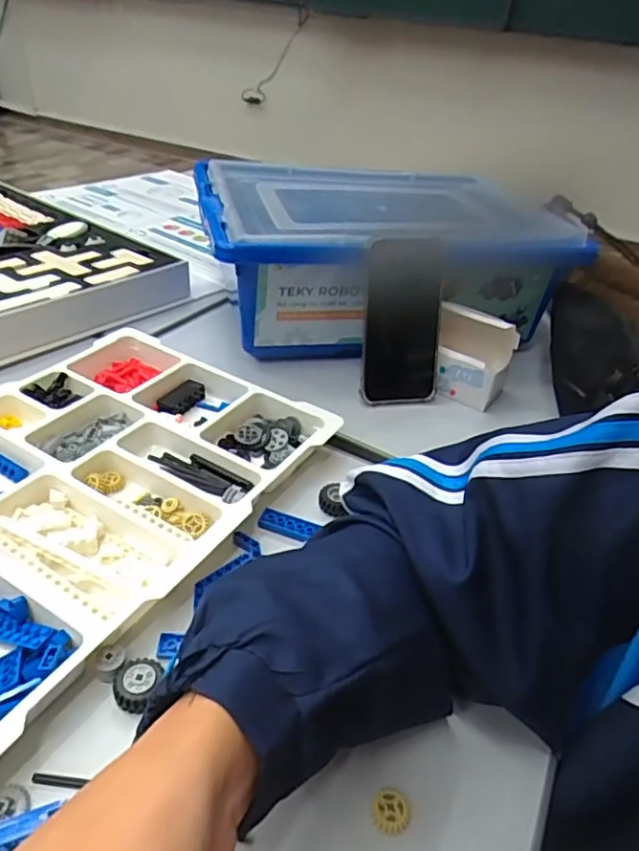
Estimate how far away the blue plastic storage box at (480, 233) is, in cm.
73.2
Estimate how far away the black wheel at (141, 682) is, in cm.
34.7
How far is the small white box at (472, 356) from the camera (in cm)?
63.2
